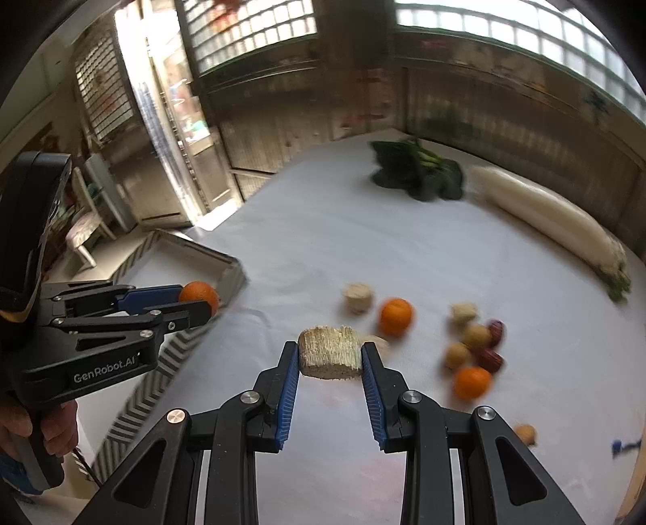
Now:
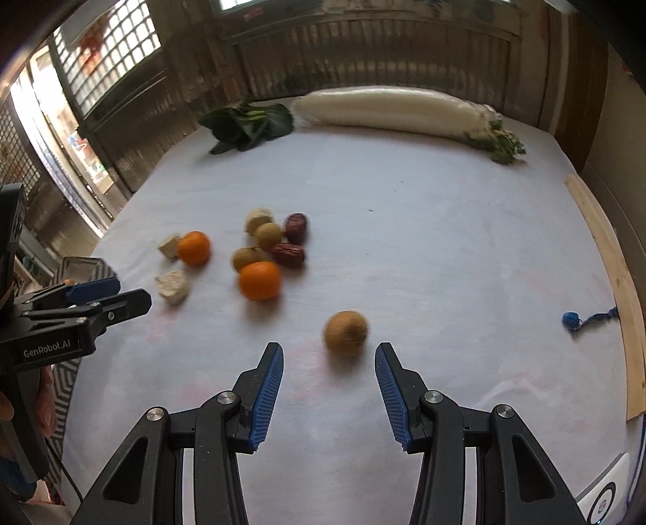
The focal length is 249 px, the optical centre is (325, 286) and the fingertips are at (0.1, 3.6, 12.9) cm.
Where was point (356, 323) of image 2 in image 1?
[532, 437]
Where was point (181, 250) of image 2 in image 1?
[387, 317]
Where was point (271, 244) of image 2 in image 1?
[479, 348]
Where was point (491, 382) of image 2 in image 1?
[569, 479]
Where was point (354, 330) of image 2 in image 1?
[529, 441]
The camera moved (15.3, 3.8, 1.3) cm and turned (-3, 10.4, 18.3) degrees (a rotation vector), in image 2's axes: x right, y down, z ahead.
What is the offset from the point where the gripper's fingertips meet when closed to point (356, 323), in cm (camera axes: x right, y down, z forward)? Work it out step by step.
Match in image 1: (532, 437)
Lens distortion: too large to triangulate
Estimated depth: about 13.9 cm
Right of the camera = (x - centre x) * depth / focal length = (356 - 325) * 13.9 / 249 = 1.7 cm
Down from the camera = (y - centre y) * depth / focal length = (323 - 286) * 13.9 / 249 = 2.1 cm
Offset = (right, down, depth) - fingertips = (1.7, 2.1, 13.9) - (0.1, 3.6, 12.9) = (1.6, -1.5, 1.0) cm
Between the fingers? maybe
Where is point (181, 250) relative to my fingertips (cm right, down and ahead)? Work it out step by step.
Match in image 1: (387, 317)
Lens distortion: too large to triangulate
Estimated depth: about 20.1 cm
Right of the camera: about -13.3 cm
Down from the camera: about -3.3 cm
Offset = (right, down, depth) - fingertips = (-13.3, -3.3, 20.1) - (0.1, 3.6, 12.9) = (-13.4, -6.9, 7.2) cm
Between the fingers? no
